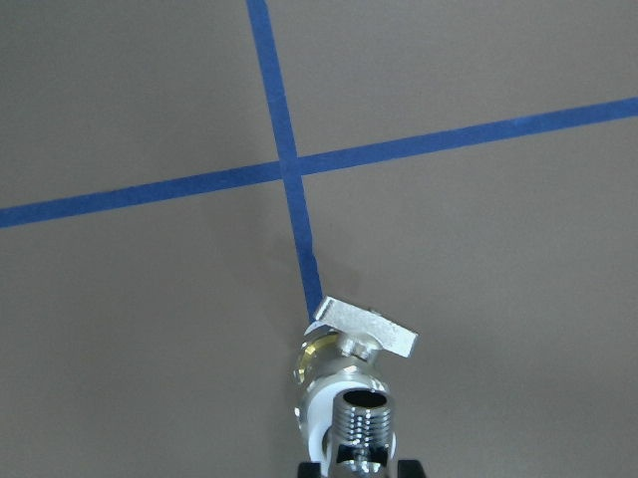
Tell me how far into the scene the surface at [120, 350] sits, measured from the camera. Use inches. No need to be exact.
approximately 10 in
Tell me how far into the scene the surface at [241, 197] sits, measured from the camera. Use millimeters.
approximately 247 mm
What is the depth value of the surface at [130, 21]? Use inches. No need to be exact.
approximately 9 in
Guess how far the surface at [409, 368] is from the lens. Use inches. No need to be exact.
approximately 11 in
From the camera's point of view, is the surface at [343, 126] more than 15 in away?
no
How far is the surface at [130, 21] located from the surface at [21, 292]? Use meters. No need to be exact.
approximately 0.16 m
